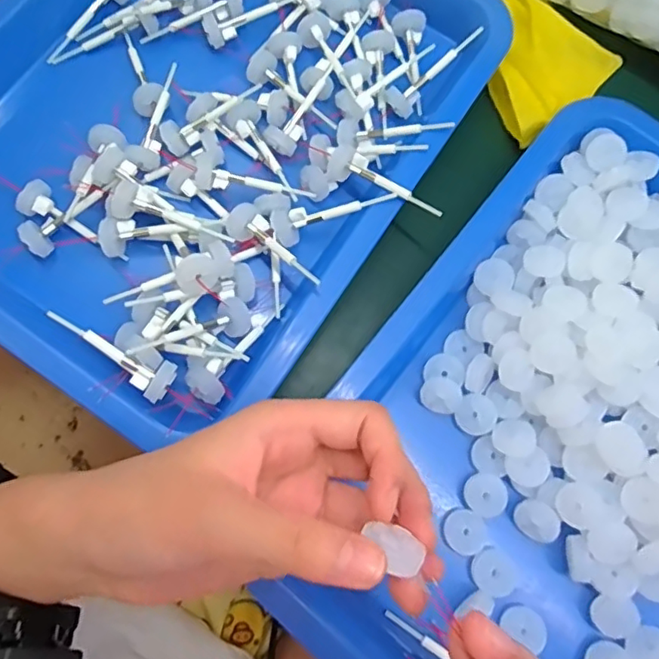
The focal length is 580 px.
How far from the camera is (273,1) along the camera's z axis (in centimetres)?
34.9

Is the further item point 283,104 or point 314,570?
point 283,104

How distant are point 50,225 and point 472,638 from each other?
0.926 feet

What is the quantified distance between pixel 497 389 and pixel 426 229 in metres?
0.108

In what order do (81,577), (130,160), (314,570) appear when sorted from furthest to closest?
(130,160) > (81,577) > (314,570)

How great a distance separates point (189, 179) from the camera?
0.317 metres

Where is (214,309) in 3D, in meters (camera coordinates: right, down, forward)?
(-0.063, -0.012, 0.314)

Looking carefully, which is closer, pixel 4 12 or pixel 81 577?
pixel 81 577

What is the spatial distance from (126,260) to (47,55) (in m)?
0.149

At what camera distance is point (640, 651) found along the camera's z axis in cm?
29.7

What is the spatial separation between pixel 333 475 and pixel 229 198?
0.556ft

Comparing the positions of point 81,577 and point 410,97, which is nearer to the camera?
point 81,577

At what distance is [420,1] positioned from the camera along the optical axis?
0.353 m

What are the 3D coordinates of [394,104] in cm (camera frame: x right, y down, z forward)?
(3.9, -13.8, 34.5)

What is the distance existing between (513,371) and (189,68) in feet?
0.870

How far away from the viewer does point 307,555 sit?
0.601 feet

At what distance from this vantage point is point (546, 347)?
0.974ft

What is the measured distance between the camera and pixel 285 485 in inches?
9.28

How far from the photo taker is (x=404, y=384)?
1.056 ft

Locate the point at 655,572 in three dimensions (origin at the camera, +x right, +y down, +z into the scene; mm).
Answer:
(153, 112, 294)

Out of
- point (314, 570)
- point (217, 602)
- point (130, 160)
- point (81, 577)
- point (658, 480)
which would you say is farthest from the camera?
point (217, 602)

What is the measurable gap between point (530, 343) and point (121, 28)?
307 mm

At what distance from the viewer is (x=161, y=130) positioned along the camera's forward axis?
324 millimetres
